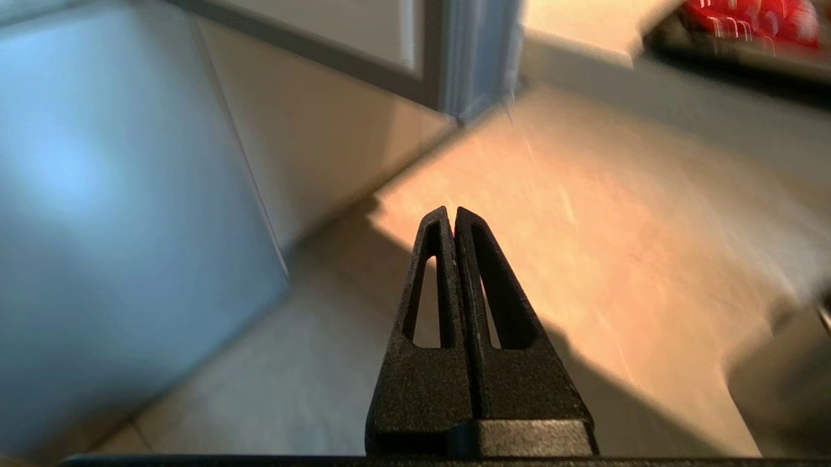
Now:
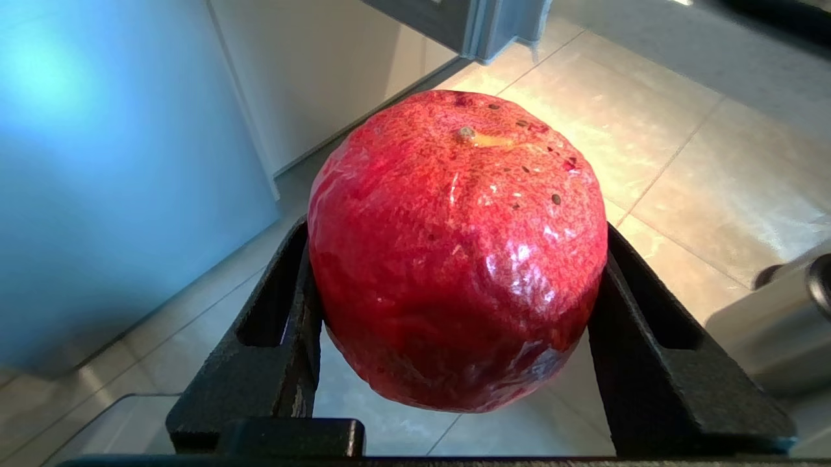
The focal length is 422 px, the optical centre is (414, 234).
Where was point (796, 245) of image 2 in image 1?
[805, 277]
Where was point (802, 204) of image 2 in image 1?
[802, 237]
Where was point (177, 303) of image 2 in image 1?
[186, 381]
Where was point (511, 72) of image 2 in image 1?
[504, 139]
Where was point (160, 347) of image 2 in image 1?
[169, 428]
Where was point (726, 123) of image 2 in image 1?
[712, 166]
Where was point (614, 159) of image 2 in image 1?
[609, 209]
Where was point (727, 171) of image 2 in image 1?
[721, 211]
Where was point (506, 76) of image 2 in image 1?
[497, 140]
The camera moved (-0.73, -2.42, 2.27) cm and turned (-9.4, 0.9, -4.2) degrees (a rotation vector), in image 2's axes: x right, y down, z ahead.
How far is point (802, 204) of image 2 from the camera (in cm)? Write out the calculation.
Match in image 1: (802, 237)
Lens distortion: small
Without the rotation = (802, 237) rotated by (9.4, -0.9, 4.2) degrees = (794, 196)
Shift in x = 794 - 802 = -8 px, too small to triangulate
Depth: about 127.9 cm
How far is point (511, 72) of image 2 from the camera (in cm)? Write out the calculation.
Match in image 1: (504, 139)
Lens distortion: small
Without the rotation = (504, 139) rotated by (9.4, -0.9, 4.2) degrees = (511, 70)
Shift in y = 70 - 72 = -2 px, too small to triangulate
Depth: about 156.4 cm
